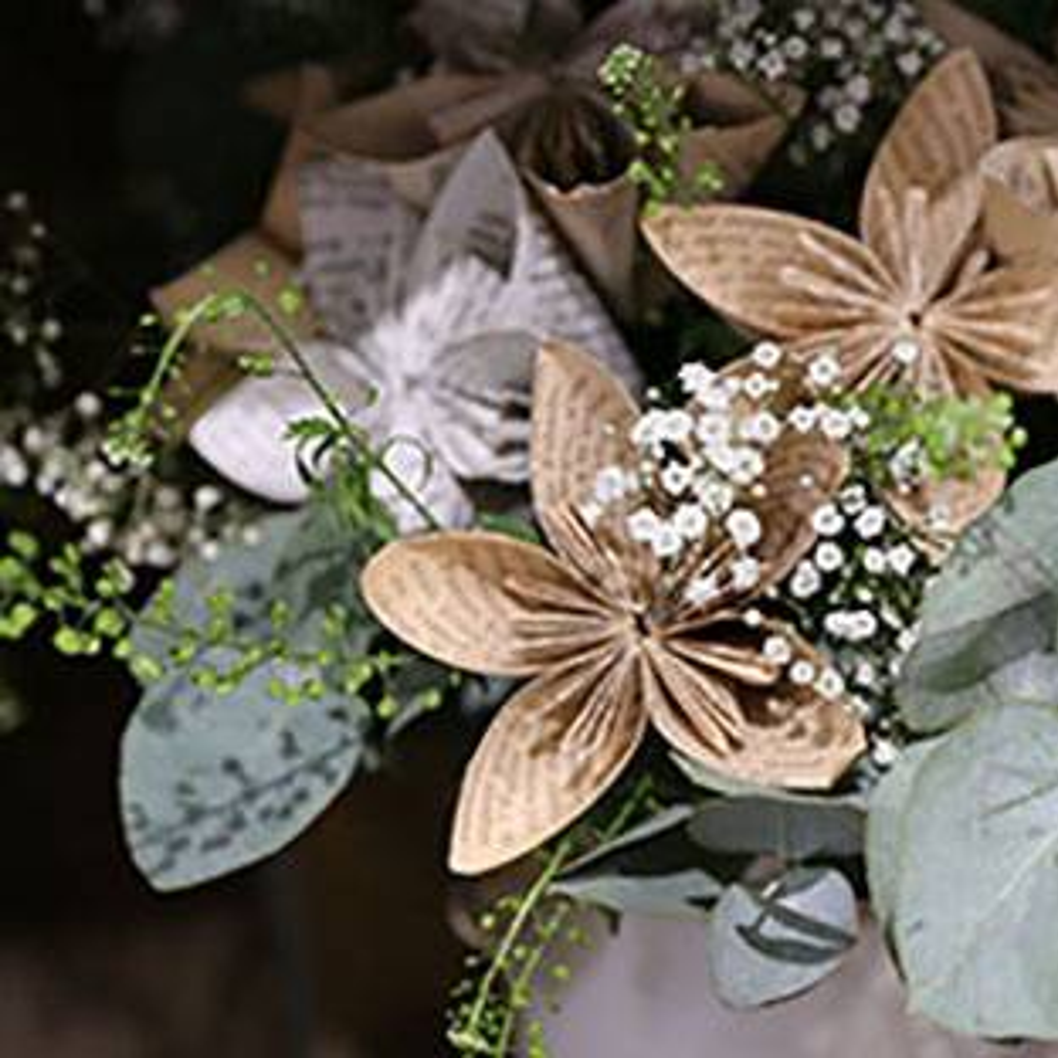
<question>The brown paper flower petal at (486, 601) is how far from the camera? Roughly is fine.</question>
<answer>Approximately 60 cm</answer>
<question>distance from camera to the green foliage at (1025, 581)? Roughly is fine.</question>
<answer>Approximately 59 cm</answer>
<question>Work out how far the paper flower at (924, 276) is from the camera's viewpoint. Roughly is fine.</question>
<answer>Approximately 63 cm</answer>
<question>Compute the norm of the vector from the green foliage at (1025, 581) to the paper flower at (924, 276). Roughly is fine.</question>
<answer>Approximately 7 cm</answer>
